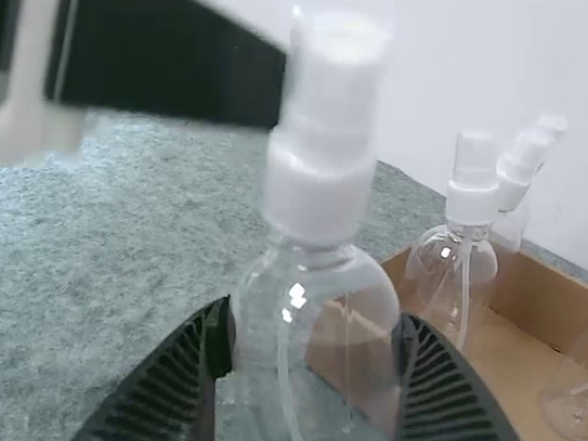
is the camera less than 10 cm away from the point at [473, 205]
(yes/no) no
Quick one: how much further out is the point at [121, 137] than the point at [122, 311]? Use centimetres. 21.3 cm
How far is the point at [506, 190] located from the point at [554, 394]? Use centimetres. 13.7 cm
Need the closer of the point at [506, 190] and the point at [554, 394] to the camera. the point at [506, 190]
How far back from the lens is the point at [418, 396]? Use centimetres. 9.4 cm
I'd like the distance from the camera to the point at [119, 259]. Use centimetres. 34.6 cm
